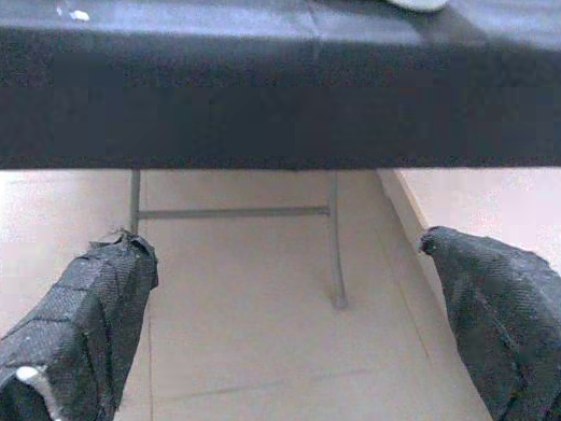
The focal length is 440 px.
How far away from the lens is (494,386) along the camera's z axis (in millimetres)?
79

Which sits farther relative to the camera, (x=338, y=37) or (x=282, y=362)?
(x=282, y=362)

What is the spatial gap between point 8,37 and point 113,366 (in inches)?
8.21

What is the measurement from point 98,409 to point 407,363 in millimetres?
873

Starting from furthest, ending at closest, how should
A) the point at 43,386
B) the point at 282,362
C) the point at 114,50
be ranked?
the point at 282,362
the point at 114,50
the point at 43,386

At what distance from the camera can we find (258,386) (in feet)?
2.666

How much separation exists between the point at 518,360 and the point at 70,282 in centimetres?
7.6

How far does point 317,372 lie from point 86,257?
81.5 centimetres

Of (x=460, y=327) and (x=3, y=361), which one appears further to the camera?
(x=460, y=327)

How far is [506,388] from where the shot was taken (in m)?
0.076

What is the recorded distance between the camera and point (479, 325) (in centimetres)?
8.4

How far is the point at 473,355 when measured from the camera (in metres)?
0.086

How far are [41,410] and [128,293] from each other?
2.7 cm

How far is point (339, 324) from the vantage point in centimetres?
87.0

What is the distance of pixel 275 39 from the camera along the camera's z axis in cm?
24.0

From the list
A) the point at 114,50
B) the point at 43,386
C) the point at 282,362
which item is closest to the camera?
the point at 43,386

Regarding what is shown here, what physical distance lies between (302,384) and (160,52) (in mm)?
728

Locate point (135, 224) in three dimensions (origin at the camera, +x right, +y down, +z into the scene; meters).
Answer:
(-0.295, 0.028, 0.873)

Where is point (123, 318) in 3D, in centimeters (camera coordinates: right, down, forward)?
(-3.0, 2.0, 8.2)

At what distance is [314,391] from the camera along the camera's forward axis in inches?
32.29

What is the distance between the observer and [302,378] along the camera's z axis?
825 mm

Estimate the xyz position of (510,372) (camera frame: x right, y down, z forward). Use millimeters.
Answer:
(38, 27, 74)
